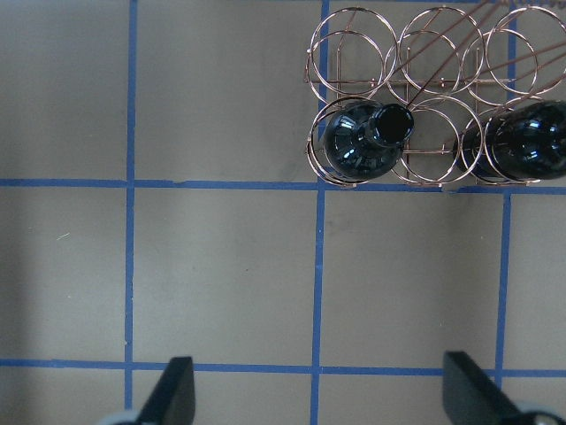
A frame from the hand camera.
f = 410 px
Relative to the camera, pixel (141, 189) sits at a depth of 0.525 m.
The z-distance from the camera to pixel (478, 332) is 0.530 m.
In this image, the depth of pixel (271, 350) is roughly 0.534 m.
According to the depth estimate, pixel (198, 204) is 0.526 m from the camera.
